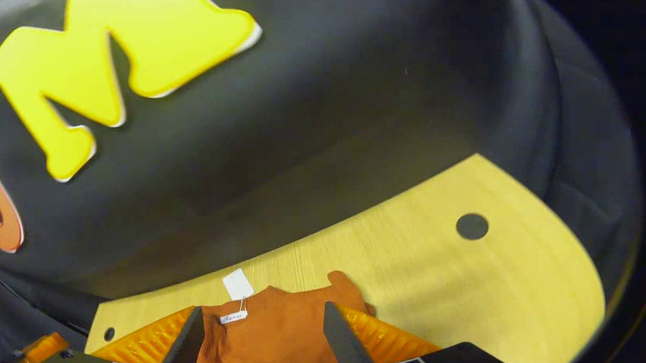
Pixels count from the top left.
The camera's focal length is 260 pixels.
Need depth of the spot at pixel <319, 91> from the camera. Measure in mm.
326 mm
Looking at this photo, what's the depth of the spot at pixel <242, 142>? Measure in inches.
13.0 in
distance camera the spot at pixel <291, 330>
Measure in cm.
30.6 cm
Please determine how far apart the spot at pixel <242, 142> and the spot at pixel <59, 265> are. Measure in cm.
58.5 cm
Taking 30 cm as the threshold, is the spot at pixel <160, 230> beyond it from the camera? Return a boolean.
True
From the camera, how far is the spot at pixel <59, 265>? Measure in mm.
325 mm
